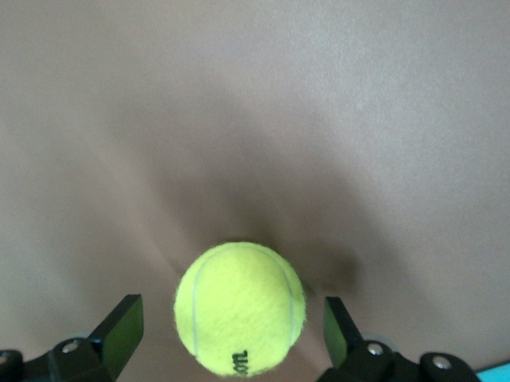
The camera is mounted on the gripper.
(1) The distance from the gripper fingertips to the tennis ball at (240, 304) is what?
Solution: around 3 cm
